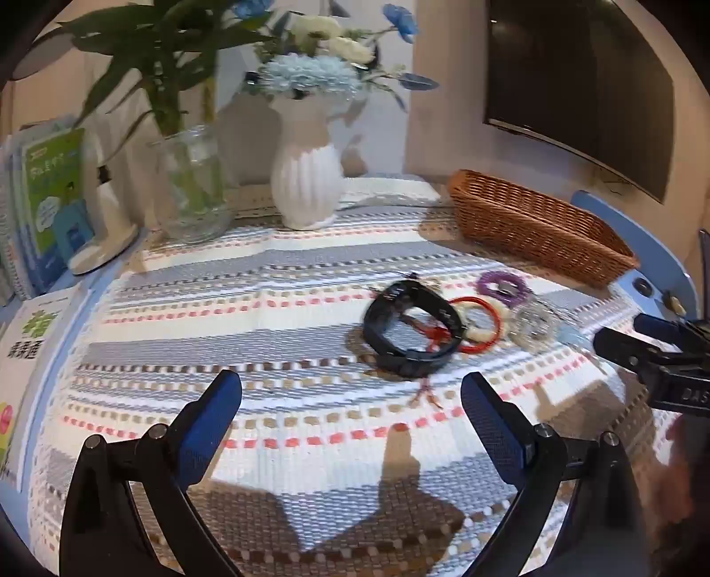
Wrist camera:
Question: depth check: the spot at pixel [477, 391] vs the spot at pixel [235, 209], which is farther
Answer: Seen from the camera, of the spot at pixel [477, 391] and the spot at pixel [235, 209] the further one is the spot at pixel [235, 209].

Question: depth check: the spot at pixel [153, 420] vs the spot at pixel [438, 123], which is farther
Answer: Seen from the camera, of the spot at pixel [153, 420] and the spot at pixel [438, 123] the further one is the spot at pixel [438, 123].

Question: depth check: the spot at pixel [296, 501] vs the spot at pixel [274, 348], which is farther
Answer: Seen from the camera, of the spot at pixel [296, 501] and the spot at pixel [274, 348] the further one is the spot at pixel [274, 348].

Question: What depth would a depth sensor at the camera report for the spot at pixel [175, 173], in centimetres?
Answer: From where the picture was taken, the spot at pixel [175, 173] is about 25.7 cm away.

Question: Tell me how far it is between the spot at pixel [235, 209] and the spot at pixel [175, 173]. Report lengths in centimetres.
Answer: Straight-line distance, the spot at pixel [235, 209] to the spot at pixel [175, 173]: 10.9 cm.

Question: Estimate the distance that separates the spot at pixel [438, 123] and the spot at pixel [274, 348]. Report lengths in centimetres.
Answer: A string stretched from the spot at pixel [438, 123] to the spot at pixel [274, 348] would measure 45.4 cm.

